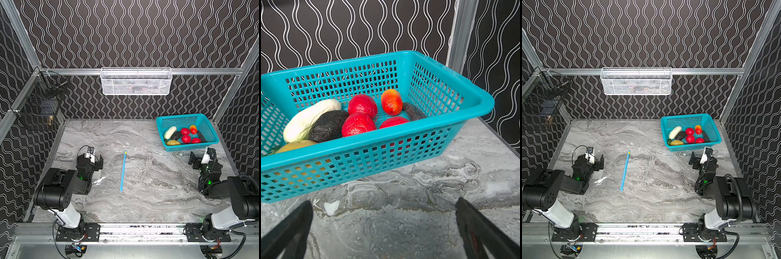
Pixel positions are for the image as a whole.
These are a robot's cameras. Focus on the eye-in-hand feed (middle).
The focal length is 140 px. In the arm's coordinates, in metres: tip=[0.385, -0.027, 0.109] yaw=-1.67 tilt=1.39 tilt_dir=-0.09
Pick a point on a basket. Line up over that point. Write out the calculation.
Basket: at (370, 159)
Spot straight below the gripper: (390, 255)
Gap right in the image ≈ -0.021 m
Gap up in the image ≈ 0.077 m
Image right, in the arm's axes = (cos(yaw), sin(yaw)) = (cos(-1.67), sin(-1.67)) = (-0.099, -0.995)
Image up, in the arm's axes = (-sin(yaw), cos(yaw)) = (0.995, -0.099)
Move = gap right * image right + gap up * image up = -0.021 * (-0.099, -0.995) + 0.077 * (0.995, -0.099) = (0.079, 0.013) m
Target = tip + move = (0.385, -0.027) + (0.079, 0.013) = (0.464, -0.014) m
Distance to move = sqrt(0.079^2 + 0.013^2) = 0.080 m
Lined up to begin with (within 0.02 m)? 0.080 >= 0.02, so no
